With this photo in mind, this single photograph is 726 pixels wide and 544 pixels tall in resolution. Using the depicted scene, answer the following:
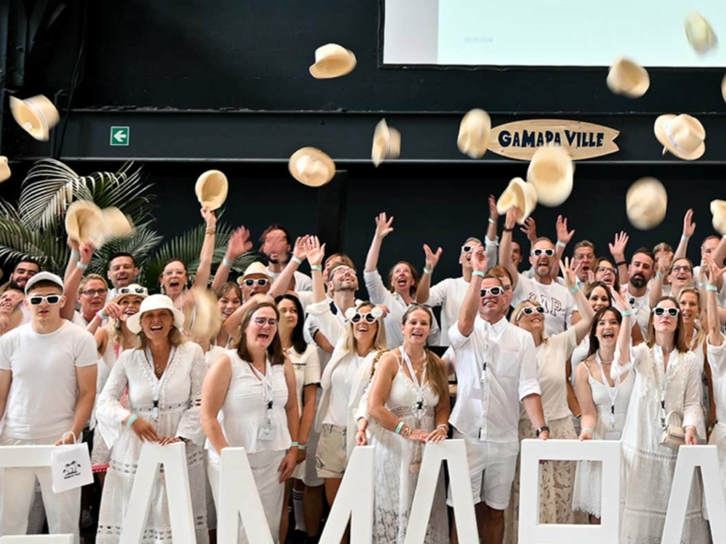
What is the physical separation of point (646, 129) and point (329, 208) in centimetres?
319

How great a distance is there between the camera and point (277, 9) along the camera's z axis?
1301 centimetres

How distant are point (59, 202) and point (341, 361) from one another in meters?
5.18

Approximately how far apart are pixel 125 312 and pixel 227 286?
5.86 ft

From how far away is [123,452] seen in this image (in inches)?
249

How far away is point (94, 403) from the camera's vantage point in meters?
6.57

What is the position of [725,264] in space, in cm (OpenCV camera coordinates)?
(293, -6, 994)

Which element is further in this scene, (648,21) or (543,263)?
(648,21)

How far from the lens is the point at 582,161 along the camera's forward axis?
38.7ft

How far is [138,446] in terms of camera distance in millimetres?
6294

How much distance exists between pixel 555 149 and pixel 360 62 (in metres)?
2.59

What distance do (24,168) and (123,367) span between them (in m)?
7.10

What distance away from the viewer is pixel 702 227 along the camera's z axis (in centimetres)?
1183

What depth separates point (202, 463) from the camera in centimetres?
636

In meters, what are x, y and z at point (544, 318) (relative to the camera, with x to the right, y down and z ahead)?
(1.08, 0.28, 7.43)

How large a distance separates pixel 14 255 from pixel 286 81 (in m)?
3.04

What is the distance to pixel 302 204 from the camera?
12864 millimetres

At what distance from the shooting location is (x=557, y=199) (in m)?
9.89

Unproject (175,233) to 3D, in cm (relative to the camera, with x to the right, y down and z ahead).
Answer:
(-164, -37, 1306)
